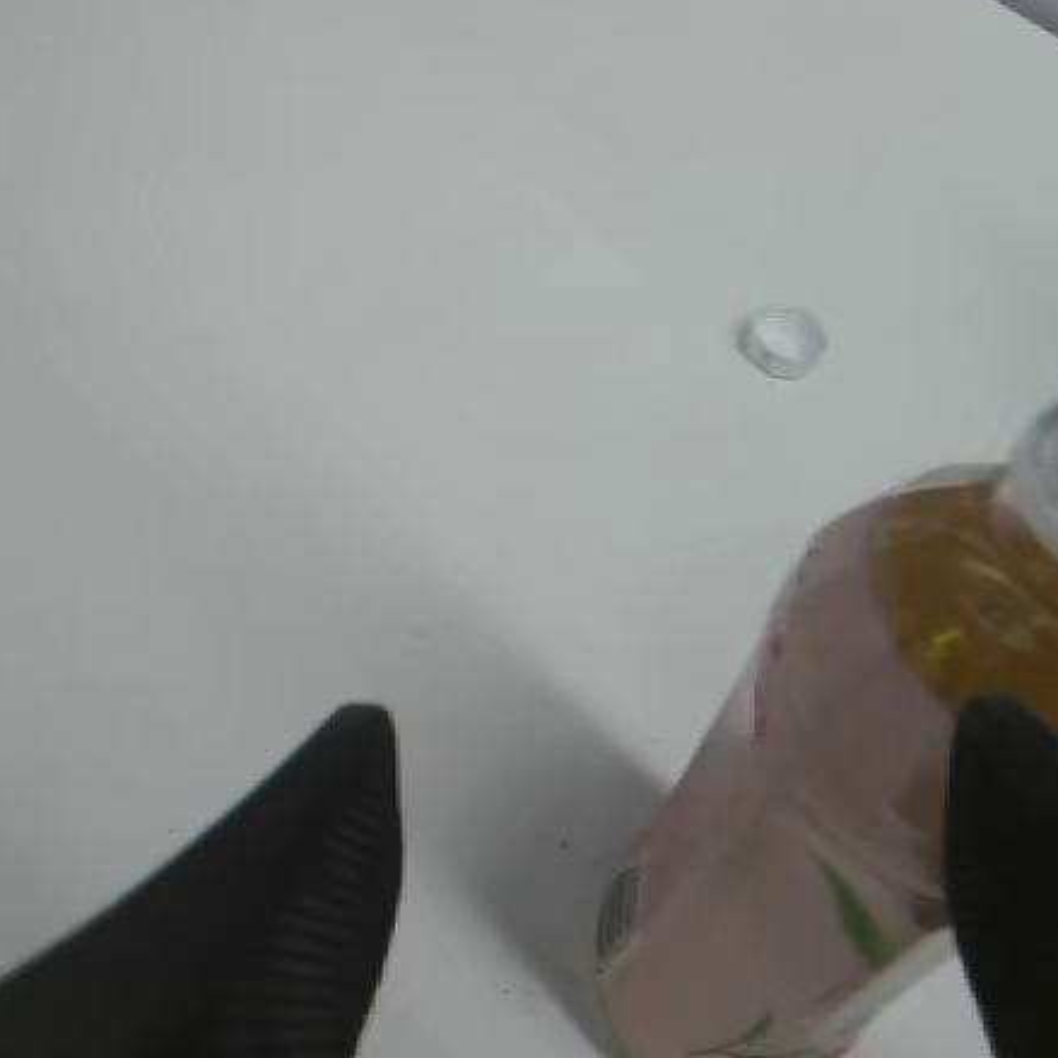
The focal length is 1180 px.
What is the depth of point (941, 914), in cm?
18.2
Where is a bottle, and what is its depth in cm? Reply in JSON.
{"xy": [895, 695], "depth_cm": 16.6}
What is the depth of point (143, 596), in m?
0.330
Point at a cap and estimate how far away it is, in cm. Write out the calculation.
Position in the image: (782, 341)
Edge pixels: (736, 343), (825, 343)
Size in the image = 825 - 736 = 89 px
Physical size: about 3.6 cm
Depth = focal length * physical size / size in the image = 1180 * 3.6 / 89 = 47.7 cm
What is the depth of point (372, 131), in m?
0.484
